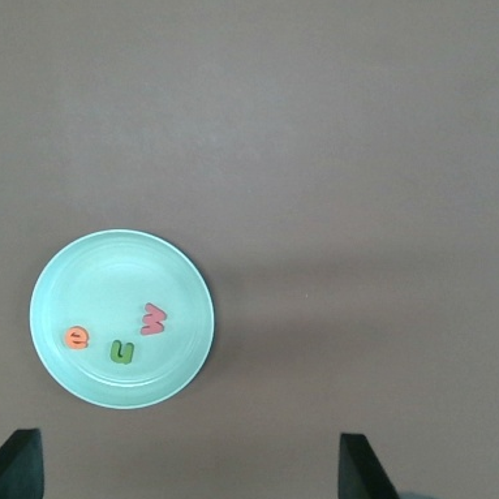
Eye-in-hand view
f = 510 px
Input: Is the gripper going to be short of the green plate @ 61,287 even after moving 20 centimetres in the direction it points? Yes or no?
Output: yes
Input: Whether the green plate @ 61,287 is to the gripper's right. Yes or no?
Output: no
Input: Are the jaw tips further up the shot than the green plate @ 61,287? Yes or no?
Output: no
